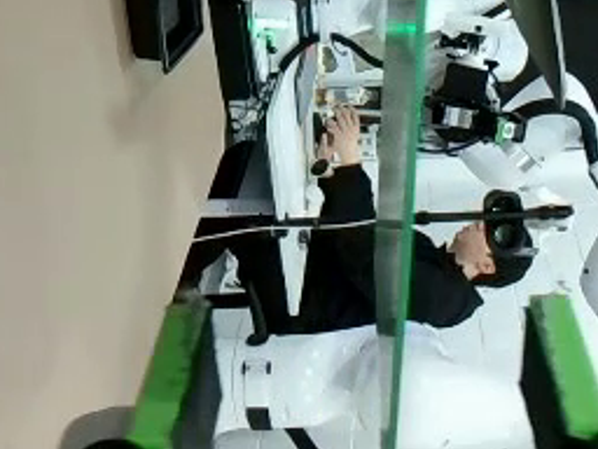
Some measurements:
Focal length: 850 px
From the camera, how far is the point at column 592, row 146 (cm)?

~99.4 cm

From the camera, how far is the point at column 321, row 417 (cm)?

~96.5 cm

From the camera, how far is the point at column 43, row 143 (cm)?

~49.6 cm

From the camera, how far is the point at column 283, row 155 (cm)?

~216.4 cm

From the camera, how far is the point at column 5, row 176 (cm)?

~44.4 cm

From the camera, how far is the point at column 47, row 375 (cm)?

~49.0 cm

